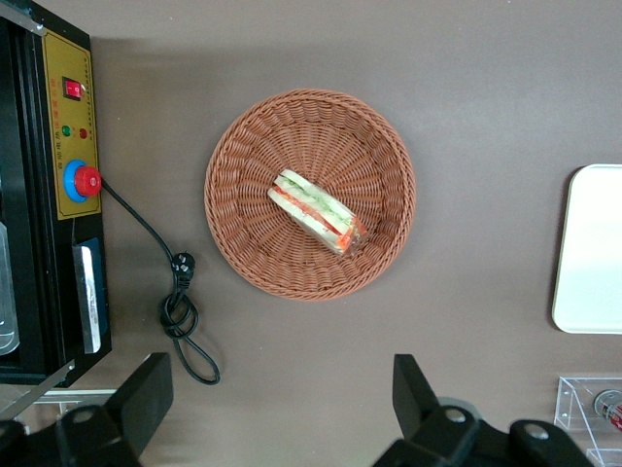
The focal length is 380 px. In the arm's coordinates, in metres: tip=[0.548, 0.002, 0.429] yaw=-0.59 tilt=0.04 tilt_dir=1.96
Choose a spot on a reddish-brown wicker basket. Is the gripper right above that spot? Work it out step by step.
Reddish-brown wicker basket: at (325, 135)
Where the gripper would land: (312, 234)
Error right in the image ≈ 0.019 m
Error up in the image ≈ 0.144 m
Image right, in the arm's axes = (cos(yaw), sin(yaw)) = (cos(-0.59), sin(-0.59)) = (0.831, -0.556)
Image up, in the arm's axes = (-sin(yaw), cos(yaw)) = (0.556, 0.831)
Move = error right × image right + error up × image up = 0.019 × (0.831, -0.556) + 0.144 × (0.556, 0.831) = (0.096, 0.109) m
Goal = tip + move = (0.548, 0.002) + (0.096, 0.109) = (0.644, 0.111) m
Distance to move = √(0.096² + 0.109²) = 0.145 m
Lined up (within 0.02 m)? 0.145 ≥ 0.02, so no
